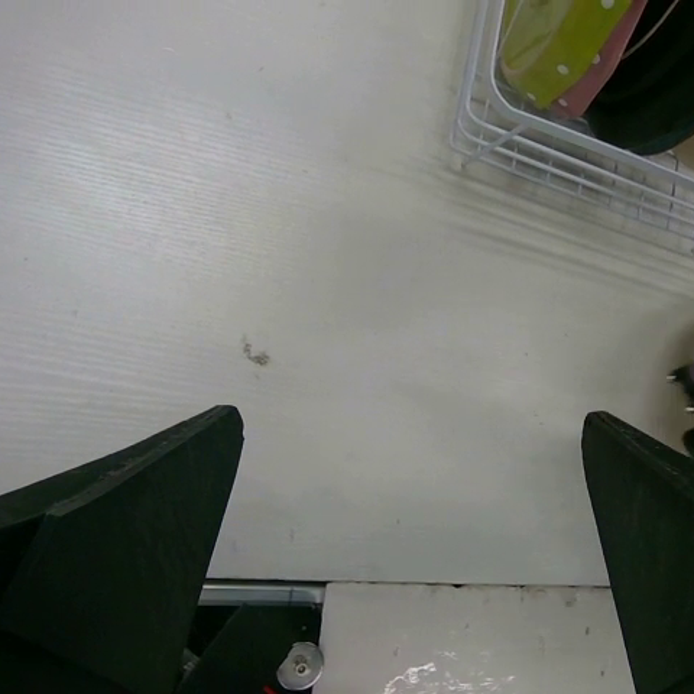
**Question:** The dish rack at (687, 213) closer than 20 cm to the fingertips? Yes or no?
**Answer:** no

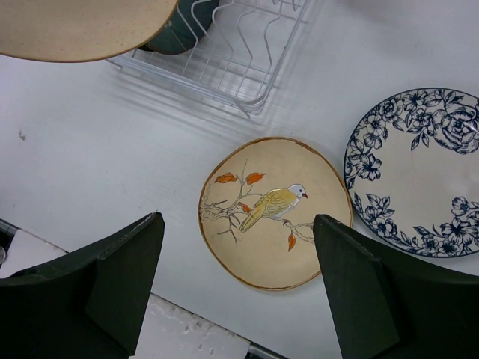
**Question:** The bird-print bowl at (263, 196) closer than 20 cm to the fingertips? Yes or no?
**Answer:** no

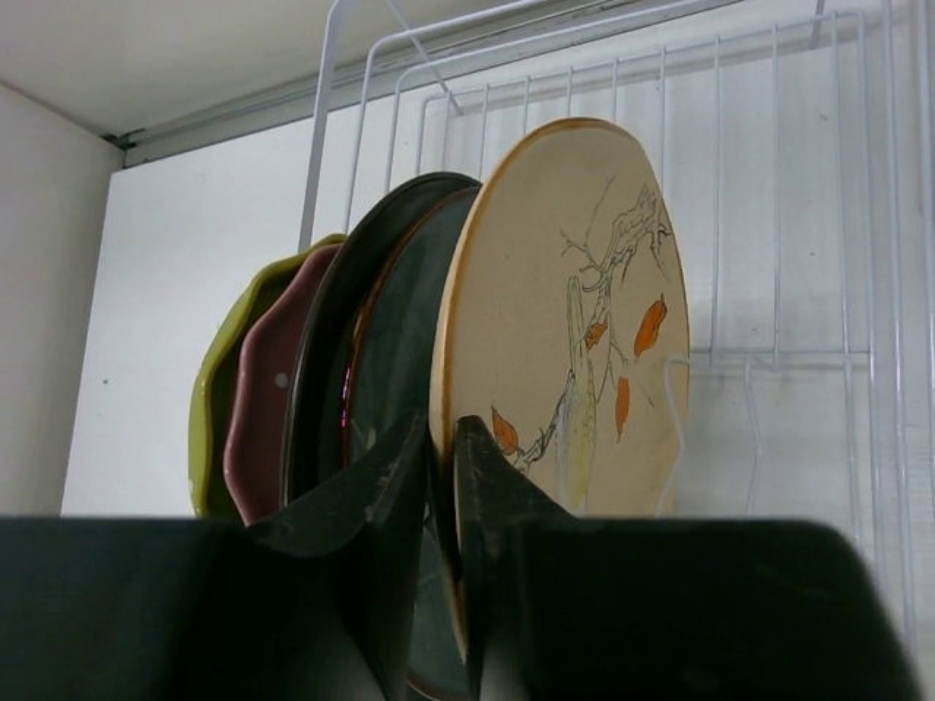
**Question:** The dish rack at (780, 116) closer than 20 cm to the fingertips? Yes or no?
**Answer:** no

